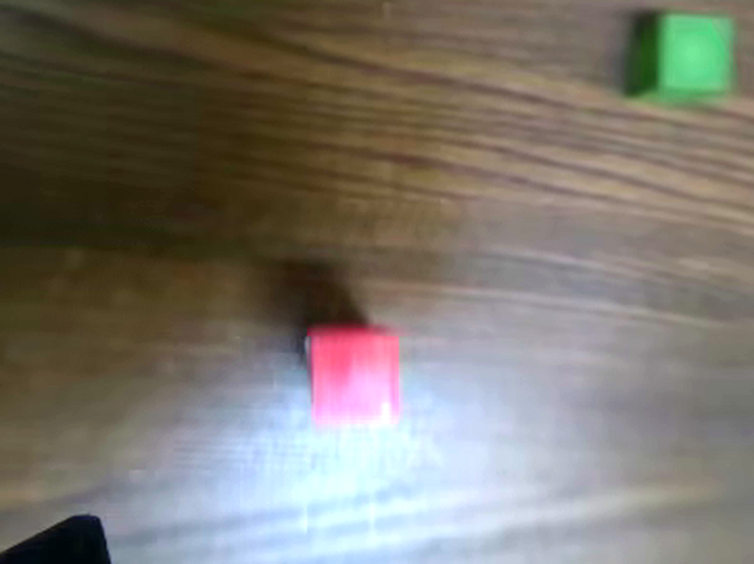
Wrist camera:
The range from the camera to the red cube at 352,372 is twenty centimetres.
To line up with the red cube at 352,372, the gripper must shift left.
